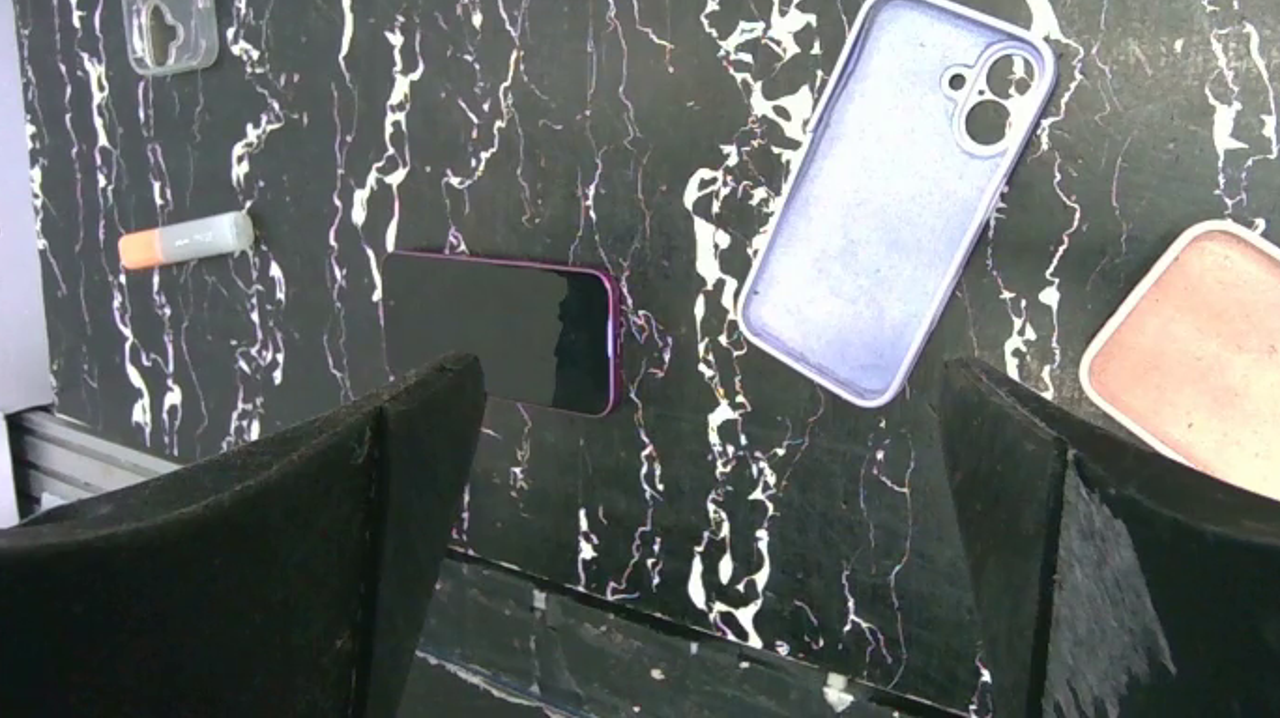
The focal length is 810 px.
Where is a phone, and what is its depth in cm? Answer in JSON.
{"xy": [523, 315], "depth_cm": 40.1}
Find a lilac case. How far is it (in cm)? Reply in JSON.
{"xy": [897, 184], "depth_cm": 31.0}
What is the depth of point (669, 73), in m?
0.352
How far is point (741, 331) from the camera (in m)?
0.352
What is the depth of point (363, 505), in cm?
10.4
